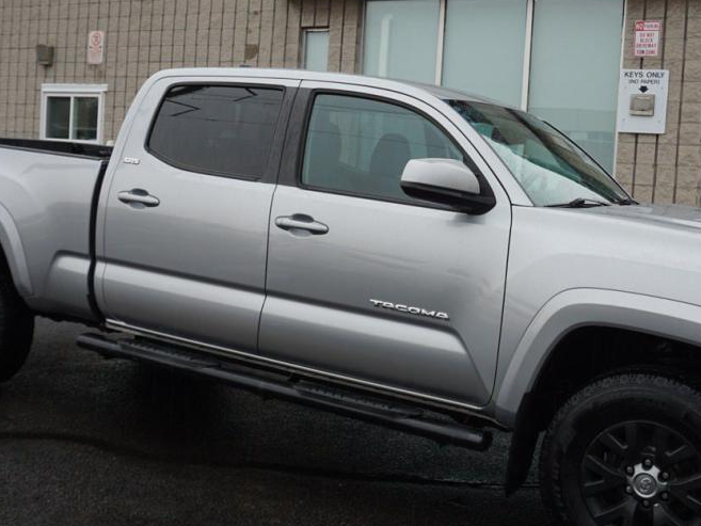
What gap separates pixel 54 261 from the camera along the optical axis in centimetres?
491

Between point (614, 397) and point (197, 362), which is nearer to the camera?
point (614, 397)

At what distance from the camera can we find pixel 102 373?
20.0ft

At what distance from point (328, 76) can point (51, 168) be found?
1679 millimetres

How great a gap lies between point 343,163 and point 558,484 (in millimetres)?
1678

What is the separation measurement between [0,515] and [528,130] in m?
2.90

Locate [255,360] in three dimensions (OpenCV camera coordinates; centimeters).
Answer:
(-44, 45, 426)

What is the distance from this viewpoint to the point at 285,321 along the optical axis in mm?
4056

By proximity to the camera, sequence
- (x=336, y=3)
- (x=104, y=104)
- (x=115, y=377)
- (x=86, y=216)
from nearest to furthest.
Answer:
(x=86, y=216)
(x=115, y=377)
(x=336, y=3)
(x=104, y=104)

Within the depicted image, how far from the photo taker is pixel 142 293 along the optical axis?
456 centimetres

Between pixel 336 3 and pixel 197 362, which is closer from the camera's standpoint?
pixel 197 362

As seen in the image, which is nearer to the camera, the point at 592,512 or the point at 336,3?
the point at 592,512

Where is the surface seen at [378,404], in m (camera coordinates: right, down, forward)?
(0.12, 0.59, 3.82)

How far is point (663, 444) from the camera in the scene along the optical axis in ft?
10.7

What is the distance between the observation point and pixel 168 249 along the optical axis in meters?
4.46

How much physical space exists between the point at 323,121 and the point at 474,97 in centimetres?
78

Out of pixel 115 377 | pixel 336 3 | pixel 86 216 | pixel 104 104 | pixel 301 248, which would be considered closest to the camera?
pixel 301 248

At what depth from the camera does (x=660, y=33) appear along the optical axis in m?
10.3

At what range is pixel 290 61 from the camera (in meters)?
13.2

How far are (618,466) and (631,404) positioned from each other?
10.4 inches

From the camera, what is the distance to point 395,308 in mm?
3725

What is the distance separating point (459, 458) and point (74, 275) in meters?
2.21

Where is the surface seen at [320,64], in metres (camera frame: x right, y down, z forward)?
(-0.44, -2.92, 13.16)
